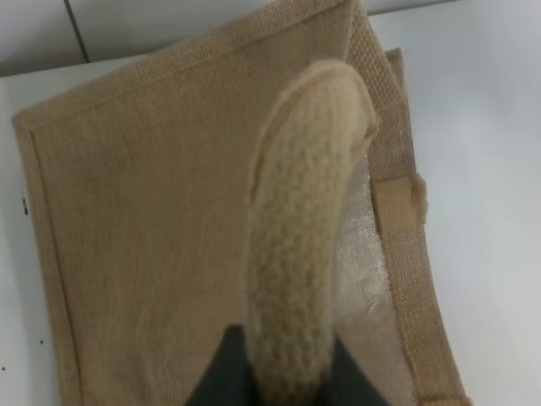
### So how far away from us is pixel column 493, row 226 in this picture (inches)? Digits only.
17.2

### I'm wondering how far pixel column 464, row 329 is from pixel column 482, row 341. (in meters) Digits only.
0.015

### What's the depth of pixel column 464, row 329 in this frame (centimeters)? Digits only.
41.7

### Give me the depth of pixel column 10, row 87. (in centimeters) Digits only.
48.9

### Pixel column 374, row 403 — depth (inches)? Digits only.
3.6

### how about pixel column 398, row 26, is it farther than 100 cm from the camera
no

